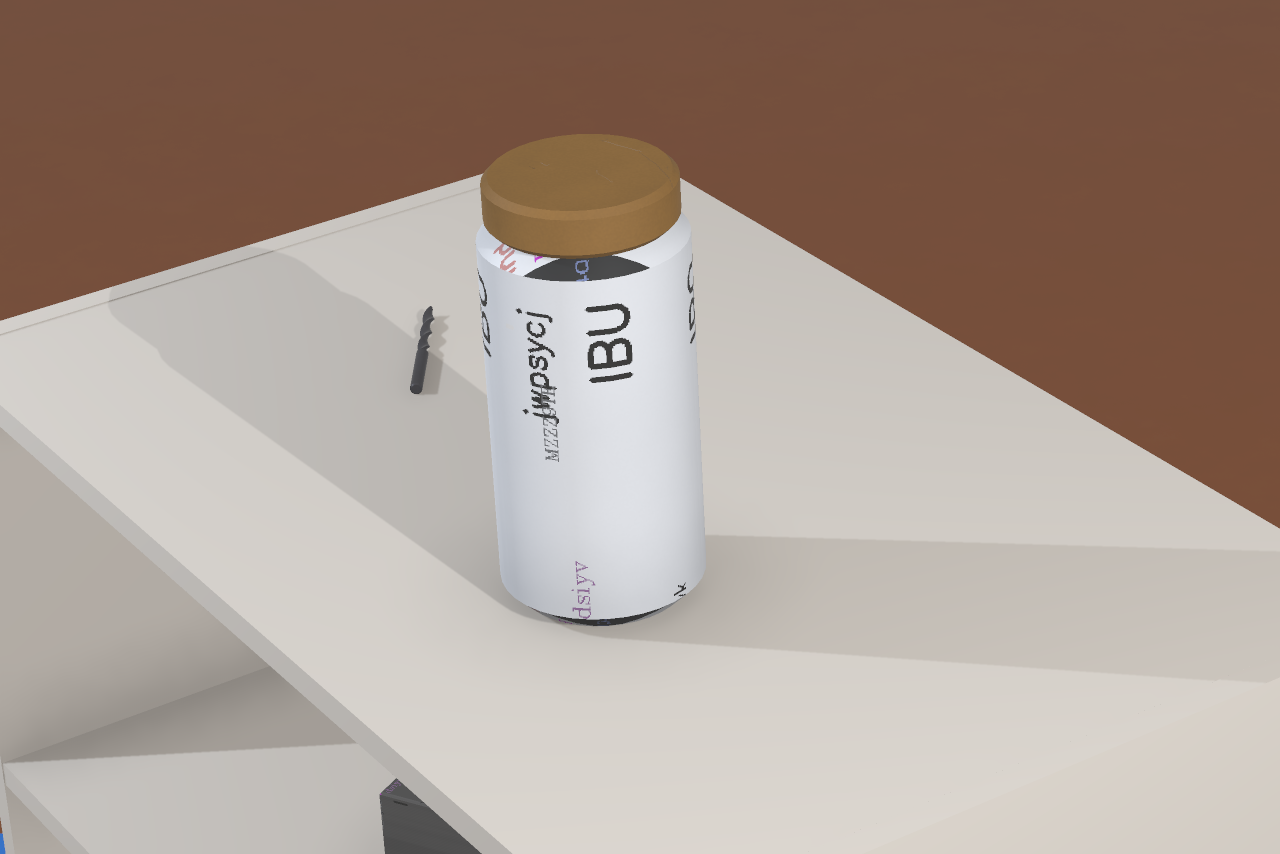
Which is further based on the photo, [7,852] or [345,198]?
[345,198]

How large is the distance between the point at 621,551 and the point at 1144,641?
156 millimetres

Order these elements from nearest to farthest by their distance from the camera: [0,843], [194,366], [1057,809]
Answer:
[1057,809]
[194,366]
[0,843]

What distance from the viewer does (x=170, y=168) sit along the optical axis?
419.6 cm

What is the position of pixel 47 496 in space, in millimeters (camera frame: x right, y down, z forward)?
(-213, 25, 1385)

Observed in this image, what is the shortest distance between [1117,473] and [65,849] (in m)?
0.455

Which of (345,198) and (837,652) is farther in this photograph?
(345,198)

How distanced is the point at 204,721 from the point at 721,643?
13.82 inches

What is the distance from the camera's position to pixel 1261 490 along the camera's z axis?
3453 millimetres

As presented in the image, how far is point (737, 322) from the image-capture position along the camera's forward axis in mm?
1331

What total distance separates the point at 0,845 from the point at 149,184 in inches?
99.27

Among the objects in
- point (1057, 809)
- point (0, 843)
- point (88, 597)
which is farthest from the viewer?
point (0, 843)

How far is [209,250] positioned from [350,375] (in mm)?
2724

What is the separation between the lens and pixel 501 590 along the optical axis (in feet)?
3.861

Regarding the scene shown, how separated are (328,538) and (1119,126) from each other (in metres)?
3.048

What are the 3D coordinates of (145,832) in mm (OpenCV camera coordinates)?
(-176, 145, 1373)

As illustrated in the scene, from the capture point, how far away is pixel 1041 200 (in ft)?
13.177

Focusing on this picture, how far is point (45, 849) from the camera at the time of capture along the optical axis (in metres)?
1.444

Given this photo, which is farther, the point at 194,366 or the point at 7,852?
the point at 7,852

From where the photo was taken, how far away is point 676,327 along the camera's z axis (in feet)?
3.665

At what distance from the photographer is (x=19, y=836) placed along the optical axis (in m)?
1.435

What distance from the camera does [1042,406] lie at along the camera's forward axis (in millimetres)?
1266

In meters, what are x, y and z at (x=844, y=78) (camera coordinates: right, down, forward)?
(0.230, -0.391, 4.327)
